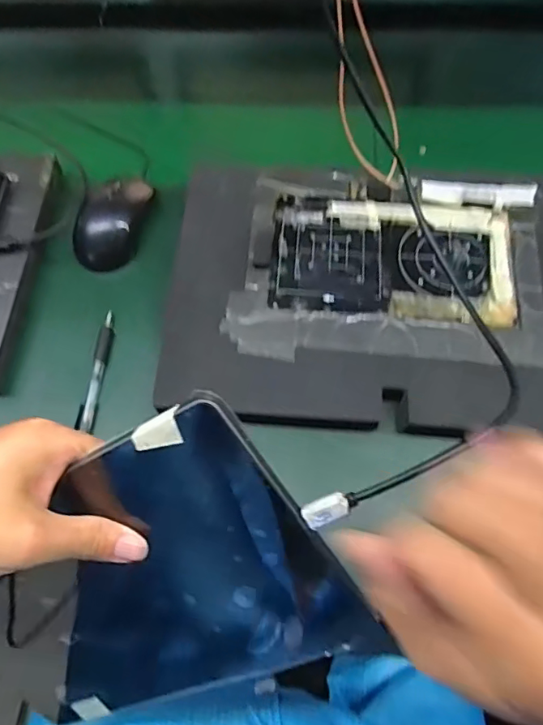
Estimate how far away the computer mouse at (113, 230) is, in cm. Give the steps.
Edges: (126, 178), (94, 272)
Actual size ~ 10.2 cm
Size in the image = sqrt((126 - 94)**2 + (272 - 178)**2) = 99 px
Focal length ~ 520 px
Distance from the camera = focal length * actual size / size in the image = 520 * 10.2 / 99 = 53.6 cm
